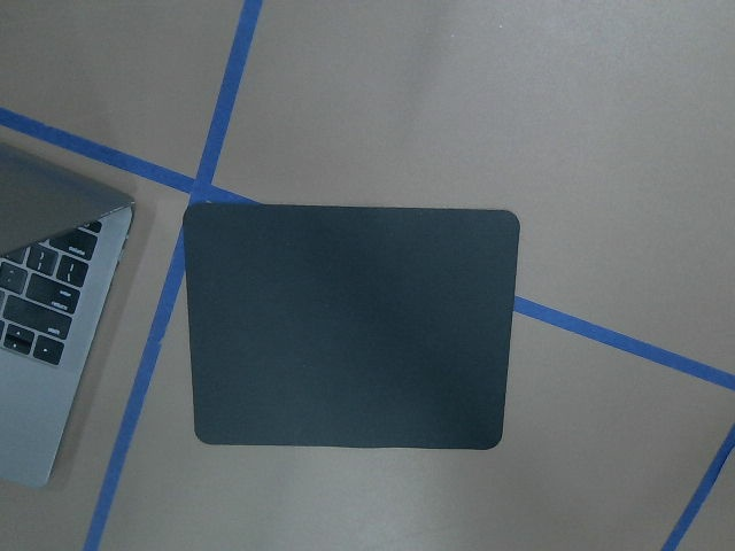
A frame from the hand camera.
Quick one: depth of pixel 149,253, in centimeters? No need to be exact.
33 centimeters
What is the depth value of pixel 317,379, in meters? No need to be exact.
0.35 meters
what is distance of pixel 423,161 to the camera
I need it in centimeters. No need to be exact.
32 centimeters
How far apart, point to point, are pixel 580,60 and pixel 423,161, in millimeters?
108 millimeters
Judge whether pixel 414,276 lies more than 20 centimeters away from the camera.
yes
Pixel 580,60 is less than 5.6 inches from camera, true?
no
